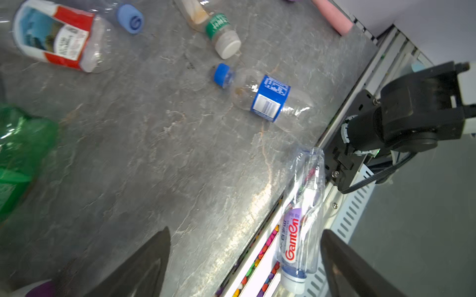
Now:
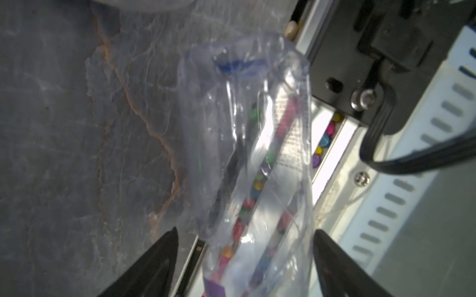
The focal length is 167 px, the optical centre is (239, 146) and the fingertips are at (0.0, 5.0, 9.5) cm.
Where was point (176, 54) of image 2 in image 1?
[281, 141]
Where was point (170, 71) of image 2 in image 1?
[278, 145]
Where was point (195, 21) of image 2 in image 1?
[289, 135]
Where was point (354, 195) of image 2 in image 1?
[332, 213]
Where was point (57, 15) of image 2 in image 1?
[252, 120]
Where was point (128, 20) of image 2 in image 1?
[270, 128]
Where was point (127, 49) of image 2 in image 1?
[267, 135]
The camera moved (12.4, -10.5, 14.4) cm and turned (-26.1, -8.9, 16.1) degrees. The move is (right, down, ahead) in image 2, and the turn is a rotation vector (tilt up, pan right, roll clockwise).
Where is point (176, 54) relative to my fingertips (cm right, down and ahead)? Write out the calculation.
Match in image 1: (281, 141)
Lens distortion: small
Corrected for the turn = (281, 141) rotated by (26.1, 8.9, -16.1) degrees = (303, 37)
Parallax in x = 303 - 176 = 127 px
Pixels from centre = 303 - 239 = 64 px
Depth = (focal length · move right - pixels from centre · move ahead) / parallax = (167 · 12.4 - 64 · 14.4) / 127 = (2070.8 - 921.6) / 127 = 1149.2 / 127 = 9.0 cm
Right of the camera ≈ -3.4 cm
Down from the camera ≈ -4.7 cm
Offset = (right, down, depth) - fingertips = (-3.4, -4.7, 9.0) - (0.0, 5.0, 9.5) = (-3.4, -9.7, -0.5) cm
Is that point where the fingertips would close? no
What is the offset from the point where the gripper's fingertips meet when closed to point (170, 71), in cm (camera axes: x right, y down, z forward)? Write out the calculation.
Match in image 1: (278, 145)
Lens distortion: small
Corrected for the turn = (278, 145) rotated by (26.1, 8.9, -16.1) degrees = (300, 43)
Parallax in x = 300 - 170 = 130 px
Pixels from centre = 300 - 239 = 61 px
Depth = (focal length · move right - pixels from centre · move ahead) / parallax = (167 · 12.4 - 61 · 14.4) / 130 = (2070.8 - 878.4) / 130 = 1192.4 / 130 = 9.2 cm
Right of the camera ≈ -3.8 cm
Down from the camera ≈ -3.9 cm
Offset = (right, down, depth) - fingertips = (-3.8, -3.9, 9.2) - (0.0, 5.0, 9.5) = (-3.8, -8.9, -0.3) cm
Is that point where the fingertips would close? no
